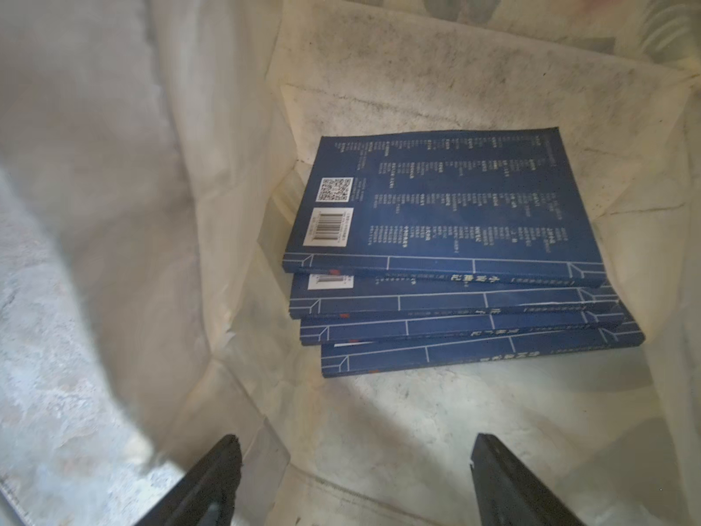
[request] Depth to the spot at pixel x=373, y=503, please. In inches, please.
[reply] about 6.1 in
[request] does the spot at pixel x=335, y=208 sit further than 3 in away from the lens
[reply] yes
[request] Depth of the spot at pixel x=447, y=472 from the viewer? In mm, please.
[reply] about 160 mm
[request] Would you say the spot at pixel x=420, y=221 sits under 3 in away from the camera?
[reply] no
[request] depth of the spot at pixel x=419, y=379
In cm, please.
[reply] about 18.6 cm
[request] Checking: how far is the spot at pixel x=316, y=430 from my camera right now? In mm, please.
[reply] about 175 mm
